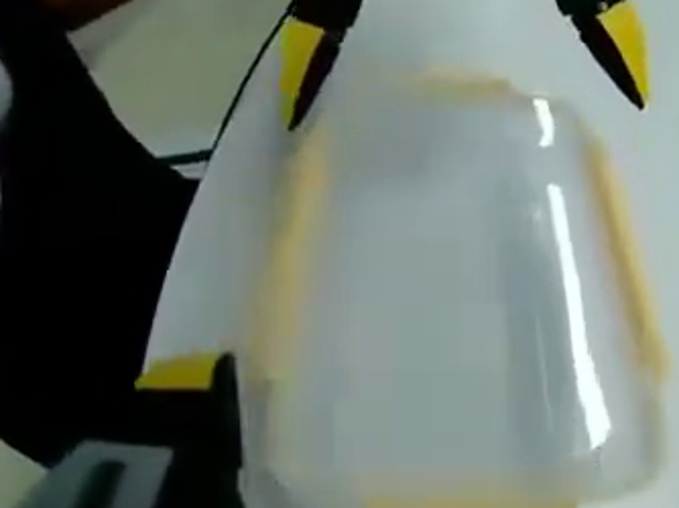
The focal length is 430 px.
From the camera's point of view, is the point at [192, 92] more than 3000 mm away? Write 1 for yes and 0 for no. 0
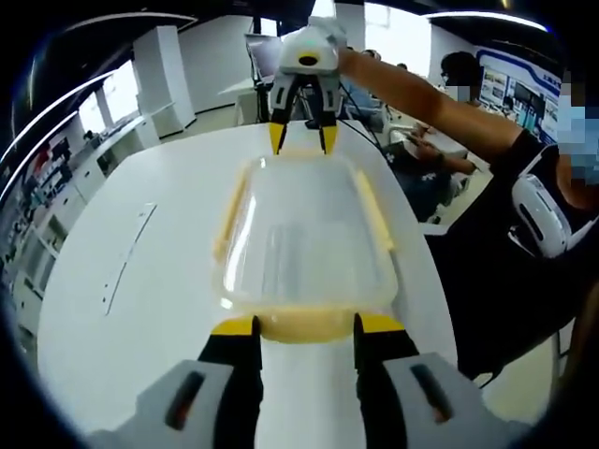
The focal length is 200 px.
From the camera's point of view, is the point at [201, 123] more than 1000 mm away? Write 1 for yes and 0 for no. 1
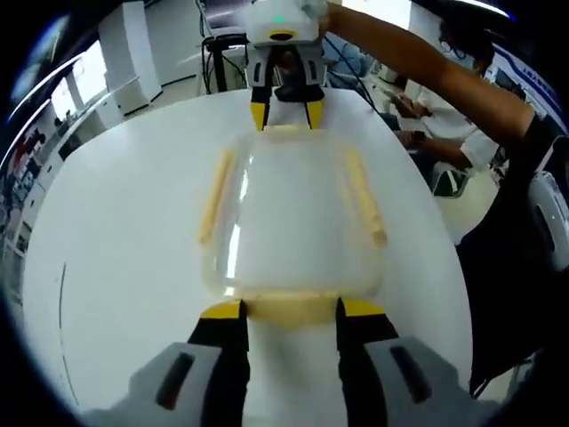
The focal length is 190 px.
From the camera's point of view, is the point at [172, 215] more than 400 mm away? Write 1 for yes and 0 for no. 0
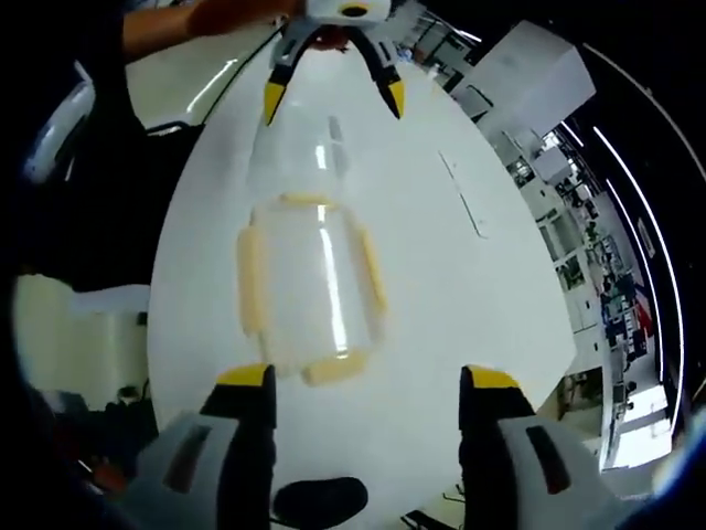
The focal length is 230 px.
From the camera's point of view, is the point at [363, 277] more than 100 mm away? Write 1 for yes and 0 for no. 1
